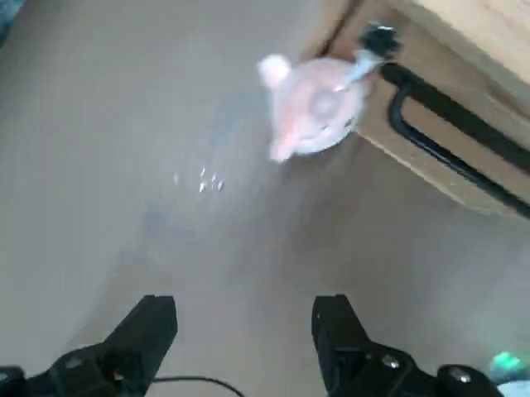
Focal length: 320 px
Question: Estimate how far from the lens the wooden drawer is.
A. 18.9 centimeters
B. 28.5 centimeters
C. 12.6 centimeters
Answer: A

